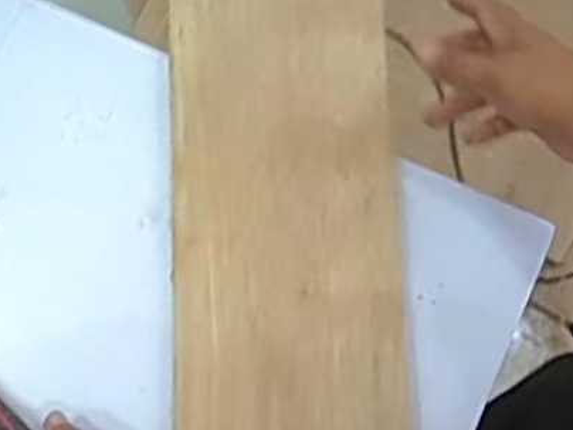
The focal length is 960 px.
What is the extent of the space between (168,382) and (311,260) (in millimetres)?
125

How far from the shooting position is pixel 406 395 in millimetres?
626

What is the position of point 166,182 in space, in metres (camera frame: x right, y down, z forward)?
(-0.084, -0.023, 0.664)

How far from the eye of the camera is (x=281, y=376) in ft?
2.019

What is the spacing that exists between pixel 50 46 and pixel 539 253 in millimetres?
375

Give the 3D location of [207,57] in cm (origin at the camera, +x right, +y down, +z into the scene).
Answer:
(-5.4, -10.7, 65.3)

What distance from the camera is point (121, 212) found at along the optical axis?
0.659 metres

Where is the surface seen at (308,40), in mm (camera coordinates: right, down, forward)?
(15, -121, 670)

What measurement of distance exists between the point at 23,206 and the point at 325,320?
8.82 inches

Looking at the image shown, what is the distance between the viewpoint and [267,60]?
66.0 cm

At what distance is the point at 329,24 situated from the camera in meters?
0.672

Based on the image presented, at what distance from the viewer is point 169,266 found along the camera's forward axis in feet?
2.144

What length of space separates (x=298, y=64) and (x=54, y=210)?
0.197m

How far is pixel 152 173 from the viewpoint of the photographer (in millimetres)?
665

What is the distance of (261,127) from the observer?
64.8 cm

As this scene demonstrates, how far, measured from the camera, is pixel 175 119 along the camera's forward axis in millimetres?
650

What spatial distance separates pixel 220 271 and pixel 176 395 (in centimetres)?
8.6
